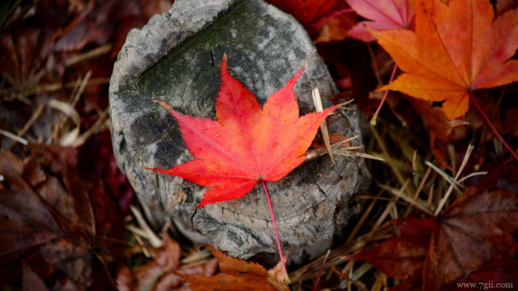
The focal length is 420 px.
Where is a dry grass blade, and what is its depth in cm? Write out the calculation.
Pixel: (323, 123)
Endpoints: (314, 88), (333, 164)
Apparent span = √((333 - 314)² + (164 - 88)²) = 78 px
Real span ≈ 3.0 cm
Distance from the camera = focal length · real span / apparent span = 420 · 3.0 / 78 = 16.2 cm
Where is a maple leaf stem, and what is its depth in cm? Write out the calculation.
Pixel: (276, 234)
Endpoints: (262, 180), (287, 283)
Apparent span = √((287 - 262)² + (283 - 180)²) = 106 px
Real span ≈ 3.8 cm
Distance from the camera = focal length · real span / apparent span = 420 · 3.8 / 106 = 15.1 cm
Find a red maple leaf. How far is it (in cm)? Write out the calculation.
Pixel: (244, 140)
Endpoints: (153, 170), (336, 106)
Apparent span = √((336 - 153)² + (170 - 106)²) = 194 px
Real span ≈ 7.0 cm
Distance from the camera = focal length · real span / apparent span = 420 · 7.0 / 194 = 15.2 cm
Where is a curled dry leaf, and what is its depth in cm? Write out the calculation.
Pixel: (237, 275)
Endpoints: (178, 274), (284, 277)
Apparent span = √((284 - 178)² + (277 - 274)²) = 106 px
Real span ≈ 4.1 cm
Distance from the camera = focal length · real span / apparent span = 420 · 4.1 / 106 = 16.2 cm
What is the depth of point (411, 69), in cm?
17.6
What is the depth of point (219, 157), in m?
0.156
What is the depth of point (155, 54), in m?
0.176
